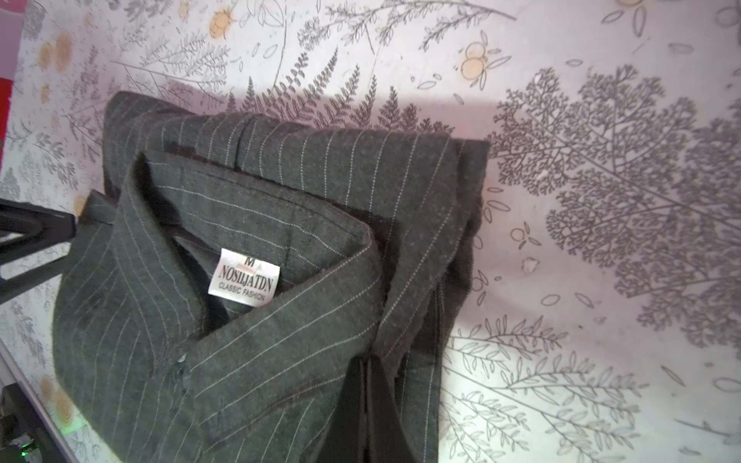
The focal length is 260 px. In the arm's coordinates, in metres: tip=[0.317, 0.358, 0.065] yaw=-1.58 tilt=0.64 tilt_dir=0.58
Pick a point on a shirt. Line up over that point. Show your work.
Shirt: at (280, 193)
Where the gripper would land: (399, 329)
Error right in the picture ≈ -0.052 m
Error up in the picture ≈ 0.068 m
Picture right, in the arm's axes = (cos(yaw), sin(yaw)) = (cos(-1.58), sin(-1.58)) = (-0.009, -1.000)
Picture up, in the arm's axes = (-sin(yaw), cos(yaw)) = (1.000, -0.009)
Move = error right * picture right + error up * picture up = -0.052 * (-0.009, -1.000) + 0.068 * (1.000, -0.009) = (0.068, 0.051) m
Target = tip + move = (0.317, 0.358) + (0.068, 0.051) = (0.385, 0.409) m
Distance to move = sqrt(0.068^2 + 0.051^2) = 0.085 m
Lined up already (within 0.02 m)? 0.085 >= 0.02, so no
